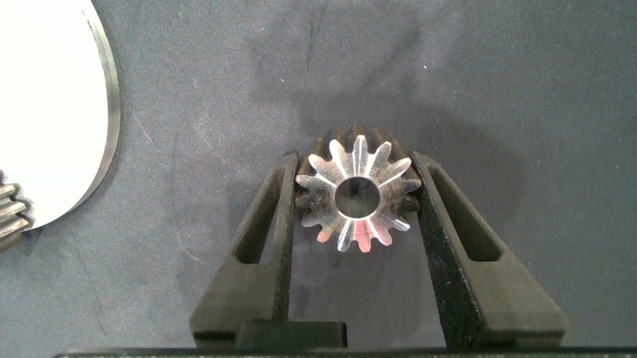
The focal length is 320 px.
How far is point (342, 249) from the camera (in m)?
0.115
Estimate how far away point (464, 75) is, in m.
0.115
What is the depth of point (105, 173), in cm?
13.5
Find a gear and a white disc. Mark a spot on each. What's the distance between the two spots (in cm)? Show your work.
Gear: at (374, 183), depth: about 10.7 cm
White disc: at (58, 75), depth: about 11.6 cm
Difference in the image plane: about 12.0 cm
Depth difference = 11.6 - 10.7 = 0.9 cm
Straight-line distance = sqrt(difference in the image plane^2 + depth difference^2) = sqrt(12.0^2 + 0.9^2) = 12.0 cm
